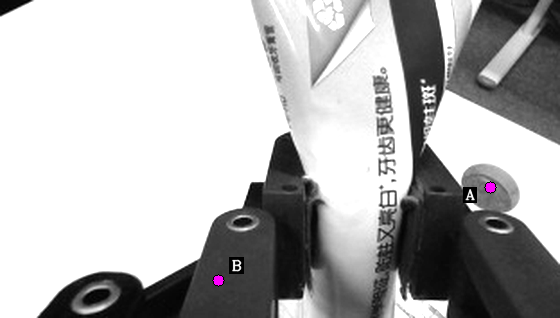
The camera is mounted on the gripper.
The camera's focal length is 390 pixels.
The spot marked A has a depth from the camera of 324 mm.
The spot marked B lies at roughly 60 mm from the camera.
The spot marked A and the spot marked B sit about 327 mm from each other.
